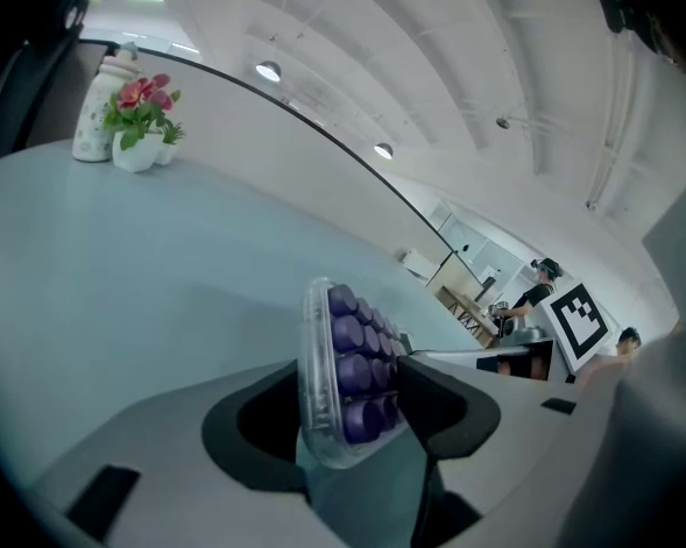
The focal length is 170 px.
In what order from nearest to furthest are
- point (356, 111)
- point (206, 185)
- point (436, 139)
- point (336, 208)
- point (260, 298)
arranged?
point (260, 298) < point (206, 185) < point (336, 208) < point (436, 139) < point (356, 111)

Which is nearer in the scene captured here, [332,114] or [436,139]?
[436,139]

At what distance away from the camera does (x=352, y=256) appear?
45.9 centimetres

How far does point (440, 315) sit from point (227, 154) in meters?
0.775

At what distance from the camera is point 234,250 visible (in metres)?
0.203

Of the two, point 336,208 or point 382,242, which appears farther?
point 382,242

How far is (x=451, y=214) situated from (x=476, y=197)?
1.853 metres

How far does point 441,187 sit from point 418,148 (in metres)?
1.655

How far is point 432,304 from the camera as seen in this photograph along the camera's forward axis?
1.837 feet

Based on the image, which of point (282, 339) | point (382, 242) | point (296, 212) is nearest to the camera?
point (282, 339)

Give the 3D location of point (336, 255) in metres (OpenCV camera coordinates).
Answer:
(-0.016, -0.043, 0.400)

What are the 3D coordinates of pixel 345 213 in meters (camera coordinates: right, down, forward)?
(0.008, -0.222, 0.623)

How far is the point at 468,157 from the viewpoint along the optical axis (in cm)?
302.6

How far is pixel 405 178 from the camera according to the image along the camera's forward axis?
4.353m

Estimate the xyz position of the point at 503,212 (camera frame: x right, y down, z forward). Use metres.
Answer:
(3.007, -1.168, 2.475)

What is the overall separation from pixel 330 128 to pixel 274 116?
651.1cm

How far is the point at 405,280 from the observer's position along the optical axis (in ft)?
1.946

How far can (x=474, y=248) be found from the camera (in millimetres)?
4184

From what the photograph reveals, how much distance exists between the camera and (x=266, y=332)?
0.477 ft

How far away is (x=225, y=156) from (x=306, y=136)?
0.755 feet

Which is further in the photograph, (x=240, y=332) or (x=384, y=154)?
(x=384, y=154)

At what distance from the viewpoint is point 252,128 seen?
1.164 feet

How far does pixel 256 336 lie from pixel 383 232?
0.704m
